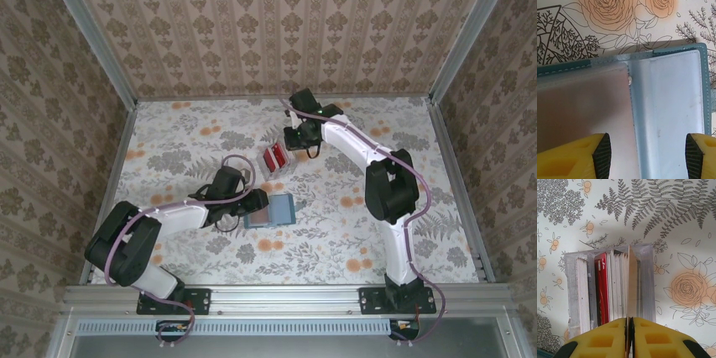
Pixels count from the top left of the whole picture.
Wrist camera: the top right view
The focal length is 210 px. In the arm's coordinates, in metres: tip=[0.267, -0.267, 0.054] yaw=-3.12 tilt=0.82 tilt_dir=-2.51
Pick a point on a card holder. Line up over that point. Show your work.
Card holder: pixel (670, 92)
Spot straight below the gripper: (617, 129)
Gap right in the image ~ 0.045 m
Gap up in the image ~ 0.014 m
Image right, in the arm's axes = (cos(yaw), sin(yaw)) = (cos(-3.12), sin(-3.12)) = (-1.000, -0.022)
Image up, in the arm's axes = (-sin(yaw), cos(yaw)) = (0.022, -1.000)
Move = gap right * image right + gap up * image up = 0.045 * (-1.000, -0.022) + 0.014 * (0.022, -1.000) = (-0.045, -0.015) m
Goal = tip + move = (0.267, -0.267) + (-0.045, -0.015) = (0.222, -0.282) m
Distance to move = sqrt((-0.045)**2 + (-0.015)**2) = 0.047 m
Lined up before moving (within 0.02 m)? 0.047 >= 0.02, so no
